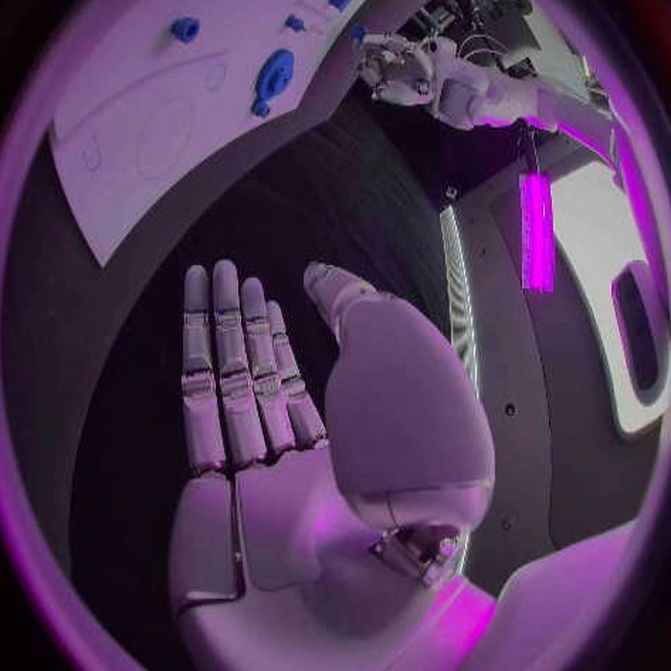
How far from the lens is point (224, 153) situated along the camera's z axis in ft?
0.632

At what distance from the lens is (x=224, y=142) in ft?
0.566

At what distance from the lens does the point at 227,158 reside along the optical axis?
20.7 centimetres

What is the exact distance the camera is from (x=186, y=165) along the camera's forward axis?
13.6cm

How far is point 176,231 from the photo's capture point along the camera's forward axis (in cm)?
19.7

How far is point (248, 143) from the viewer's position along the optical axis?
234 mm
